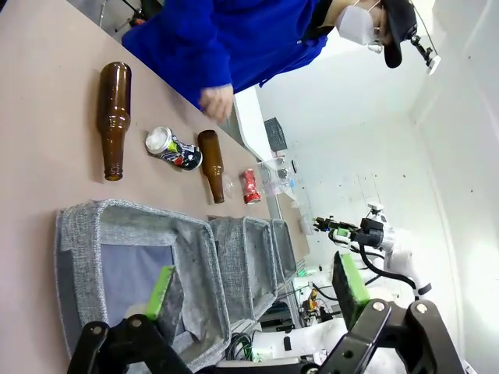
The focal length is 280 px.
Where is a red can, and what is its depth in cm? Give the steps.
Pixel: (252, 196)
Opposite edges: (250, 169), (252, 203)
Apparent size = √((252 - 250)² + (203 - 169)²) = 34 px
True size ≈ 12.9 cm
Distance from the camera = focal length × true size / apparent size = 280 × 12.9 / 34 = 106.2 cm
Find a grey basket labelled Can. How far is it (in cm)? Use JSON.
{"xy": [111, 221], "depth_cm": 35.3}
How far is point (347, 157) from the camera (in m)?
3.536
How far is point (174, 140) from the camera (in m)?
0.507
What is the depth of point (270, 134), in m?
2.275
